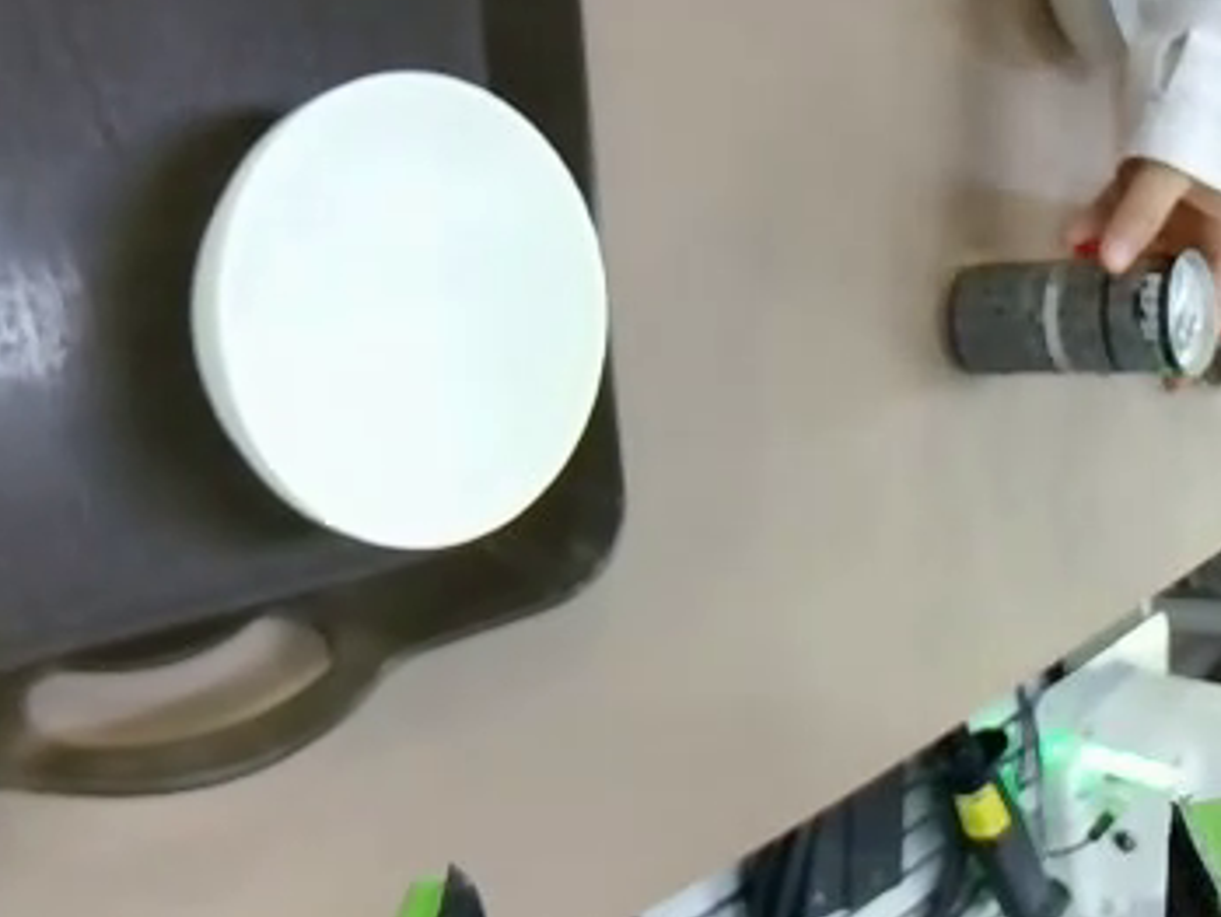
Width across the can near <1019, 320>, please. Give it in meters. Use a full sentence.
Measured across, the can near <1019, 320> comes to 0.048 meters.
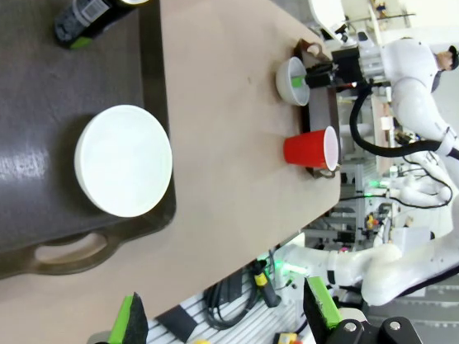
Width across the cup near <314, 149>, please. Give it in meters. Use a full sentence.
Measured across, the cup near <314, 149> comes to 0.079 meters.
